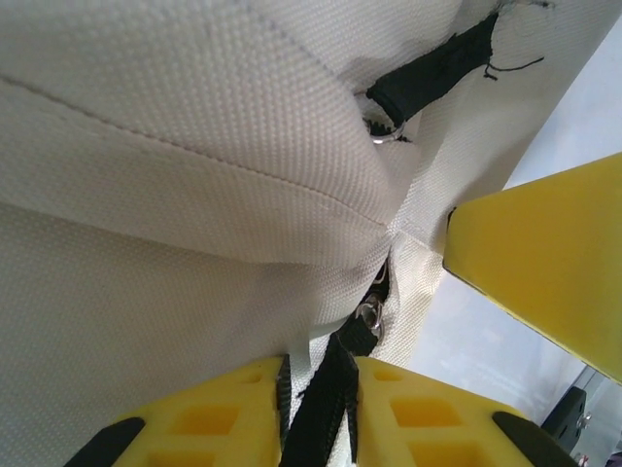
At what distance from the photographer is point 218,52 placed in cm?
4.8

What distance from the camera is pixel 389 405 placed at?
0.225ft

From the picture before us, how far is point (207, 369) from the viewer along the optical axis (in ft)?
0.282

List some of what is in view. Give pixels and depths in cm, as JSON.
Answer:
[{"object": "black strap", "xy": [342, 351], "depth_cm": 9.2}]

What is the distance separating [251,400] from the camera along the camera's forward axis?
2.73 inches

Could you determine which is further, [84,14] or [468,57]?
[468,57]

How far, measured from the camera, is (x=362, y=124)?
6.7cm

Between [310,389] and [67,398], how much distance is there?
0.053 metres

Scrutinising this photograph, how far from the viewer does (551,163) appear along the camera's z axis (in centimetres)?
19.5

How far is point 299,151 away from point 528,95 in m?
0.104

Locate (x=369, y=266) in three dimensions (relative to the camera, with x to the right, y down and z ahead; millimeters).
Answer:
(16, 9, 102)

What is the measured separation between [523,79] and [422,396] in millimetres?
104

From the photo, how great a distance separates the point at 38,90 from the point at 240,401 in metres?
0.057

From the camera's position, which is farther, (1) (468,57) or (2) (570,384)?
(2) (570,384)

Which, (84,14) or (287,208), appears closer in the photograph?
(84,14)

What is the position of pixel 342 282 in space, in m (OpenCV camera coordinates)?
(0.008, 0.013, 0.097)

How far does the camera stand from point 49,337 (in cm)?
6.6

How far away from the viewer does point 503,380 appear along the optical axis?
233 mm
